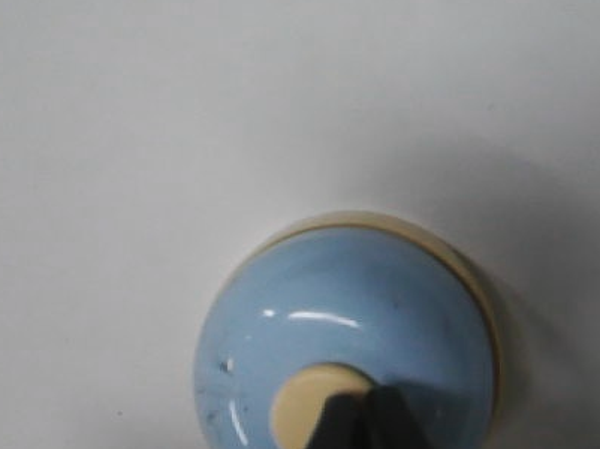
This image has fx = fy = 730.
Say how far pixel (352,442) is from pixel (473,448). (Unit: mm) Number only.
51
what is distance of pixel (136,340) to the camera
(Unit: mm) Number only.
172
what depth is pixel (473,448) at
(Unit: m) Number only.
0.136
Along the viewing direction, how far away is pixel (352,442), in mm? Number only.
95
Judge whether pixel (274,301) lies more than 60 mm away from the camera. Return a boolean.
true
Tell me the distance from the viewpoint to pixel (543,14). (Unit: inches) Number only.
6.0
